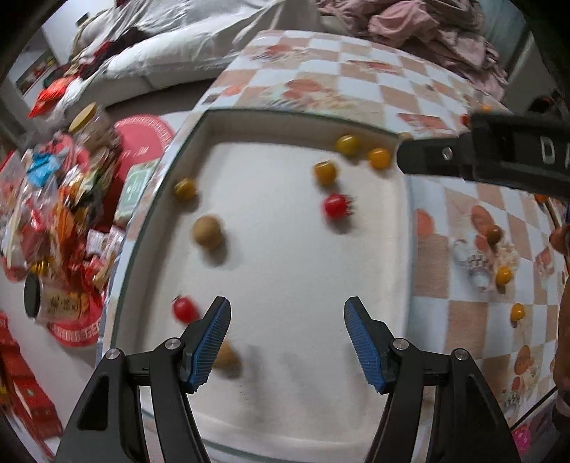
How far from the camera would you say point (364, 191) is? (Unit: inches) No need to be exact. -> approx. 8 in
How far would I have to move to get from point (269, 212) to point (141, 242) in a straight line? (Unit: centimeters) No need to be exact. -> approx. 11 cm
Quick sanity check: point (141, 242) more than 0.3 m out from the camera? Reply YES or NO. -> NO
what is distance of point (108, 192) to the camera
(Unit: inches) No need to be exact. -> approx. 15 in
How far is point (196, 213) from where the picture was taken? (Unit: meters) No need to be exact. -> approx. 0.19 m
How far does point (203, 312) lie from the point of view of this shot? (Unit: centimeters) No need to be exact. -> approx. 16 cm
